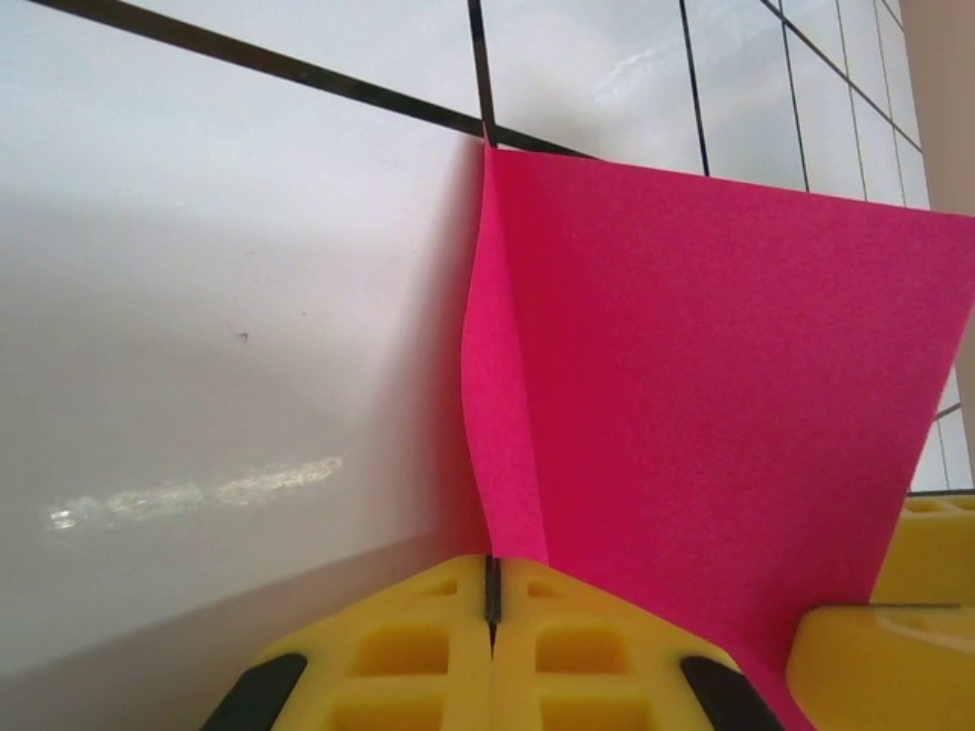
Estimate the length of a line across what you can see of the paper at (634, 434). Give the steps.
True size ~ 7.8 cm
Endpoints: (465, 409), (909, 477)
Size in the image = sqrt((909 - 465)**2 + (477 - 409)**2) = 449 px
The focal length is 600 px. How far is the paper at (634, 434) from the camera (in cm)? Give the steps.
Depth = focal length * true size / size in the image = 600 * 7.8 / 449 = 10.4 cm
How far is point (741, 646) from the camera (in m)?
0.11
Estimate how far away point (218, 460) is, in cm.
8.0
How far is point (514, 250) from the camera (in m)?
0.12
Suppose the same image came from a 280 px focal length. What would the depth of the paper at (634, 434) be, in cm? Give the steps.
Depth = focal length * true size / size in the image = 280 * 7.8 / 449 = 4.9 cm
